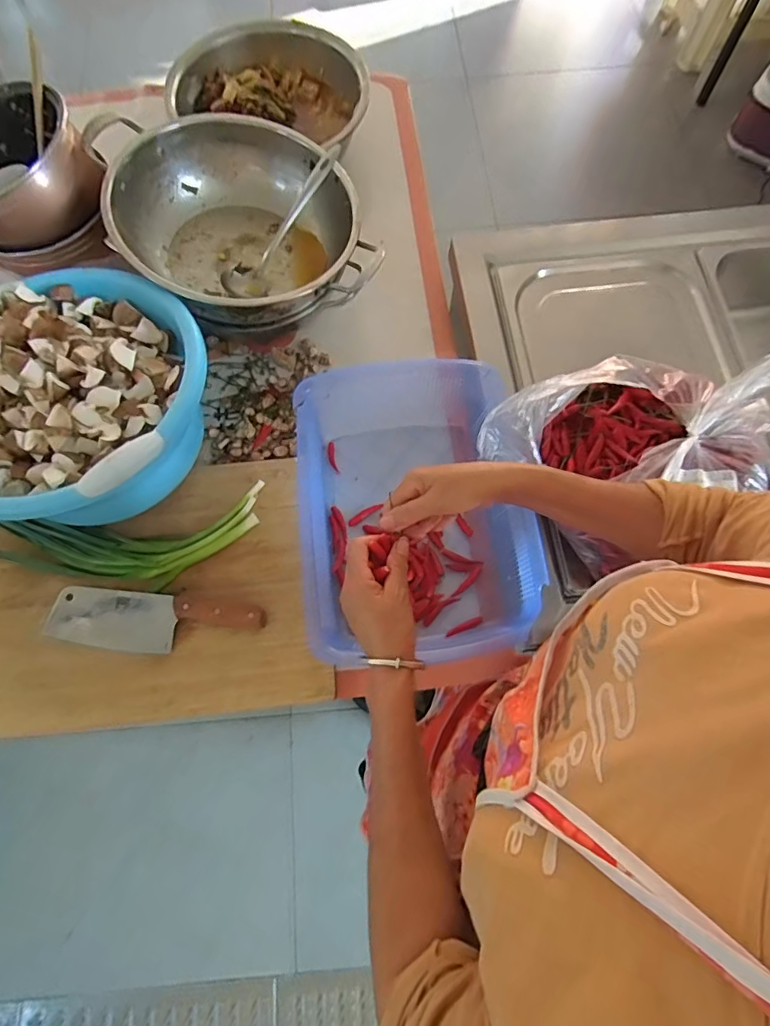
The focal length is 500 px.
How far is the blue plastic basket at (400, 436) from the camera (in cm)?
66.7
